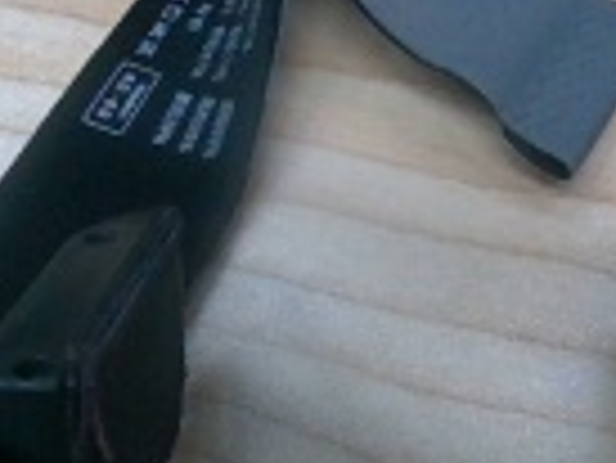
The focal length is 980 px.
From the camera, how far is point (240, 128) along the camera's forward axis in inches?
4.82

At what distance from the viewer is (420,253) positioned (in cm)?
11.7

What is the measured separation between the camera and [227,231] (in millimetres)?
120

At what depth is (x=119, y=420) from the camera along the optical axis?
0.074m

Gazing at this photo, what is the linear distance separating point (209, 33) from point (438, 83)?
0.031 m

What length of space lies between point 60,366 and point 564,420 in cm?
6.1

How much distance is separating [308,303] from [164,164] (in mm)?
25

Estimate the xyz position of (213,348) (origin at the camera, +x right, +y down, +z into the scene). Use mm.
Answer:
(-11, 13, 112)

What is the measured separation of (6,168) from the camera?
126mm

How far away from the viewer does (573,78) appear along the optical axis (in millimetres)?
124

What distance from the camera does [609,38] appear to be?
12.8 centimetres

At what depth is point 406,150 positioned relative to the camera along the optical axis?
125mm

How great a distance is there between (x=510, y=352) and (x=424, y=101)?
0.121 ft

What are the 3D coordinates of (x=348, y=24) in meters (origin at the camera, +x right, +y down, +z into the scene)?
(0.006, -0.029, 0.136)

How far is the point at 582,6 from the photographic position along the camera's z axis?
13.0 cm

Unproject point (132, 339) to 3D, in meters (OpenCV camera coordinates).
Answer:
(-0.014, 0.009, 0.078)

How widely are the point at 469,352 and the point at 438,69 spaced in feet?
0.124

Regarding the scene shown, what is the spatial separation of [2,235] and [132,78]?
2.8 centimetres
